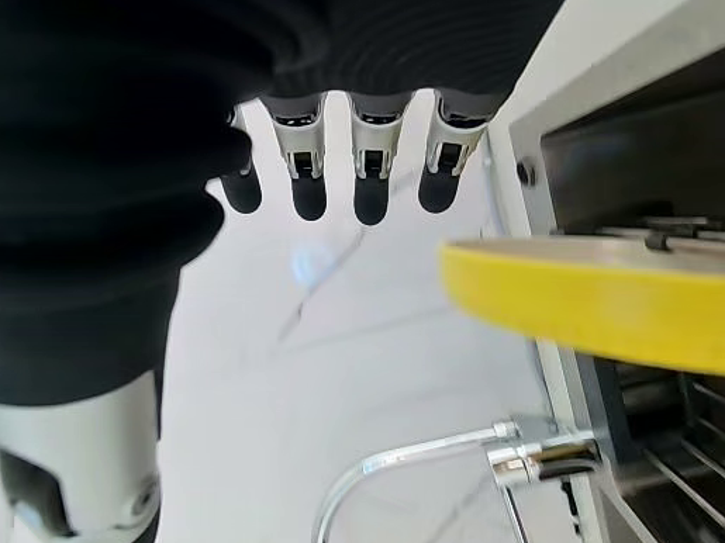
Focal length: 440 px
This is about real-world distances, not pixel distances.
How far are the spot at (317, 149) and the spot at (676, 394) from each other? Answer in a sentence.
Measured point to point, the spot at (317, 149) and the spot at (676, 394) are 39.1 cm apart.
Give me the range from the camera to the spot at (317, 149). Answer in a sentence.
Relative to the camera, the spot at (317, 149) sits at a depth of 16.0 cm.
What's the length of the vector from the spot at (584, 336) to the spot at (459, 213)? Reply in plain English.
Straight-line distance, the spot at (584, 336) to the spot at (459, 213): 40.3 cm.
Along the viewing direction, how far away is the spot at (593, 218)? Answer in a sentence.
Seen from the camera, the spot at (593, 218) lies at a depth of 36.1 cm.
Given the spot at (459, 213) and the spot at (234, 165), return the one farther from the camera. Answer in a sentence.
Out of the spot at (459, 213) and the spot at (234, 165), the one further from the camera is the spot at (459, 213).
